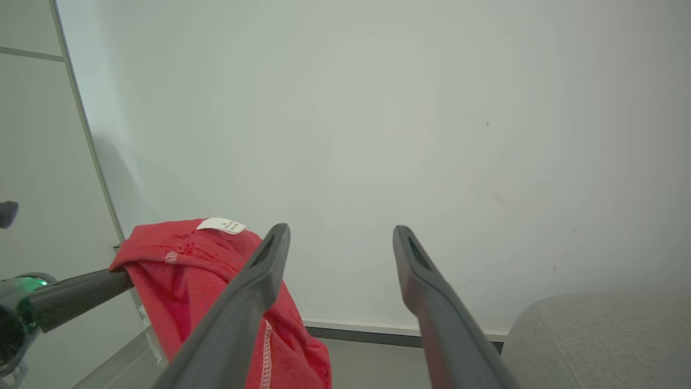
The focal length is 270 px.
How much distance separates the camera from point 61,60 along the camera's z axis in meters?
0.595

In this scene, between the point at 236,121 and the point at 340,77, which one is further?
the point at 236,121

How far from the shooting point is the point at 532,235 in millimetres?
586

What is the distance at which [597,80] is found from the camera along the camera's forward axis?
18.40 inches

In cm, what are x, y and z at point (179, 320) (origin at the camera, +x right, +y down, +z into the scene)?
(-11.2, 7.2, 17.5)

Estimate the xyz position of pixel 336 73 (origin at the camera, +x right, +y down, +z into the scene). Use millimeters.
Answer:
(-19, -320, 593)

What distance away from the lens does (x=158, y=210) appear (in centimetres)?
87.7

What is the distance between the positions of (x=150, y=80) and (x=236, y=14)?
329mm

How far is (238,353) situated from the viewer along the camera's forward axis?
0.219 feet

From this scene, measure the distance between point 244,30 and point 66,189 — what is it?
0.617 m

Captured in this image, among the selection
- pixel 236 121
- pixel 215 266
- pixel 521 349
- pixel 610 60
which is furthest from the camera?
pixel 236 121

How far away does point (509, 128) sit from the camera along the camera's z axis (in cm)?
53.5

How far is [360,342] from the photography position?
2.639ft

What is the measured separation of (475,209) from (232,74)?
2.231 feet

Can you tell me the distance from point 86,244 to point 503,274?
1101mm

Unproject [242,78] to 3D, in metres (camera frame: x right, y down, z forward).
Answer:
(-0.257, -0.341, 0.655)

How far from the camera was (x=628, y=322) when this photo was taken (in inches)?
12.05

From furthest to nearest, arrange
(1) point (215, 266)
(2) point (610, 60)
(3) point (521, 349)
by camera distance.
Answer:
(2) point (610, 60) > (3) point (521, 349) > (1) point (215, 266)

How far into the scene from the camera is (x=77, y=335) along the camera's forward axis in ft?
2.170

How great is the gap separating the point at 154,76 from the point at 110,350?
0.800m

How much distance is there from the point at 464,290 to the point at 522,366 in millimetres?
312

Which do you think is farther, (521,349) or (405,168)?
(405,168)

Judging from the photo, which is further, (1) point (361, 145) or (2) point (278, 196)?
(2) point (278, 196)
